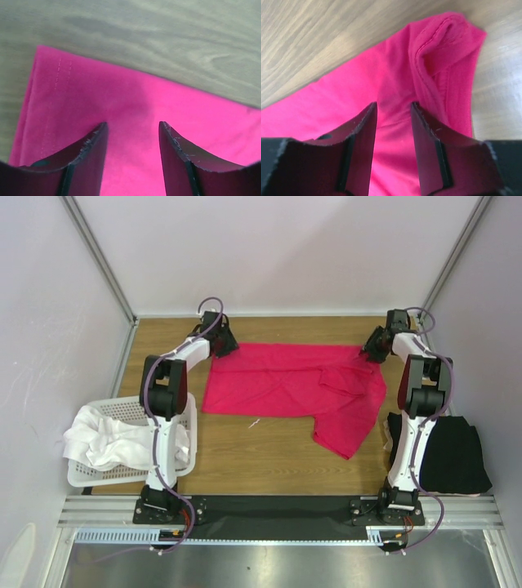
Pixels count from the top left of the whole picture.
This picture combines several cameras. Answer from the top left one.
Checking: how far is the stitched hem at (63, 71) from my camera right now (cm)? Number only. 13.6
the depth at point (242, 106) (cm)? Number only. 21.7
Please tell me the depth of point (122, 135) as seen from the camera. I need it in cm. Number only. 16.4
